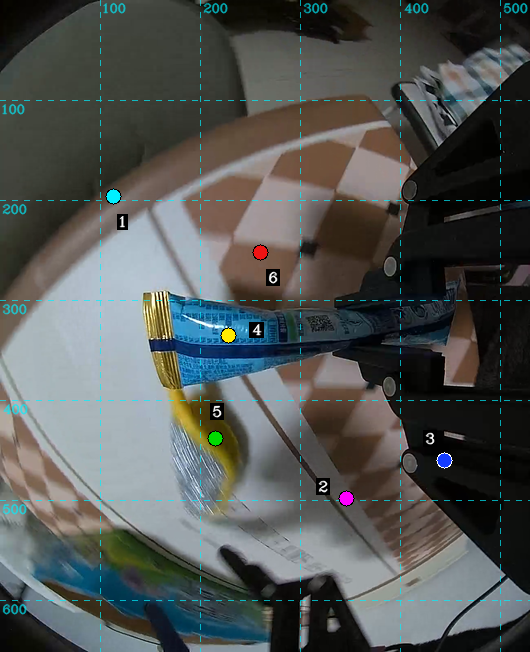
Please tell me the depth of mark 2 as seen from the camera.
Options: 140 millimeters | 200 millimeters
200 millimeters
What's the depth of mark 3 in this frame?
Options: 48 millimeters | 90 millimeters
48 millimeters
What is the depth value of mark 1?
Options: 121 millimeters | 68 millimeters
121 millimeters
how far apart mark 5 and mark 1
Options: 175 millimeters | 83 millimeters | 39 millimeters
175 millimeters
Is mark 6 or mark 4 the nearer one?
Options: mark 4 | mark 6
mark 4
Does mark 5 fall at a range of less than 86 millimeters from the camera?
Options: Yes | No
No
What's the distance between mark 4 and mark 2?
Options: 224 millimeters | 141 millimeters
224 millimeters
